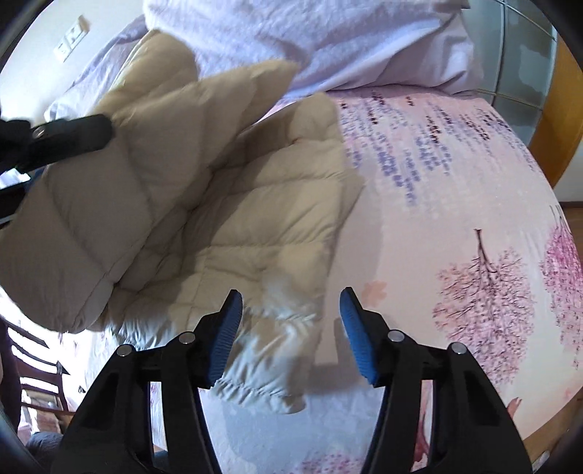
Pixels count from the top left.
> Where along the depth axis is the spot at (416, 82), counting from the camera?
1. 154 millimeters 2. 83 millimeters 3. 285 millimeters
3
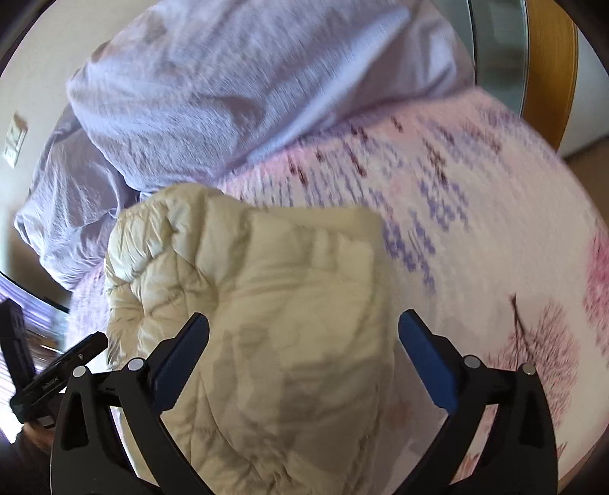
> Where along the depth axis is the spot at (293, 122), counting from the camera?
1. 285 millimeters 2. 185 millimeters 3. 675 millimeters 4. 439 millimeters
1
